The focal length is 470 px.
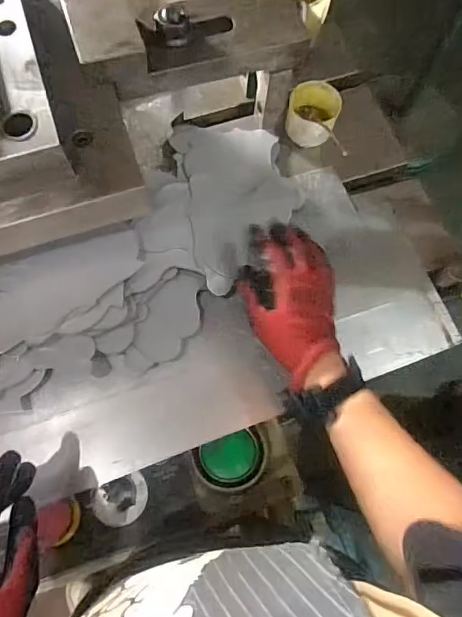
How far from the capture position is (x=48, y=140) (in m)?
0.398

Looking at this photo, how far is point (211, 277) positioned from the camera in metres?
0.534

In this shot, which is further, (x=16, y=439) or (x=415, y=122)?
(x=415, y=122)

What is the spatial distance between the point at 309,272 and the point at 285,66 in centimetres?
25.3

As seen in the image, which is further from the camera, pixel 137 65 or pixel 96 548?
pixel 96 548

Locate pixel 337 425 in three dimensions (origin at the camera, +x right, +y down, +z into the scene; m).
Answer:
(0.095, 0.105, 0.425)

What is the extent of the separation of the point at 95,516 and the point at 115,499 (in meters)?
0.030

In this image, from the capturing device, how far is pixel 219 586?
0.257 meters

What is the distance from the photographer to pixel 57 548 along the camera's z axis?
52.9 cm

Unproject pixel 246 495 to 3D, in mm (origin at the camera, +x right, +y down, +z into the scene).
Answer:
(18, 226, 569)

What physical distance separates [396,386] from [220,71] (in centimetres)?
131.0

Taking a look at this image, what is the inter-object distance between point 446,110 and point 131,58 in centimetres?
167.2

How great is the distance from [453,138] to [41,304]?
183.9cm

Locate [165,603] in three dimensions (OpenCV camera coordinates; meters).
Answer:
(-0.038, 0.168, 0.266)

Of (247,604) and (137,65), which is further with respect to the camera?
(137,65)

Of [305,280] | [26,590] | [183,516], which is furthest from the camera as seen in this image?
[183,516]

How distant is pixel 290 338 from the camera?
44.2 centimetres

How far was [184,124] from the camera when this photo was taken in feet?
2.042

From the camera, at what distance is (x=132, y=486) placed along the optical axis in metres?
0.565

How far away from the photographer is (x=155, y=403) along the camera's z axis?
0.526m

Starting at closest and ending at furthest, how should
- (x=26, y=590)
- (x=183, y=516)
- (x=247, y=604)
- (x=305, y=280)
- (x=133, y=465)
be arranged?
(x=247, y=604) < (x=26, y=590) < (x=305, y=280) < (x=133, y=465) < (x=183, y=516)

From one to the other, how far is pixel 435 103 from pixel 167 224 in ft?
5.366

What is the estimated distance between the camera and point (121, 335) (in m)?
0.509
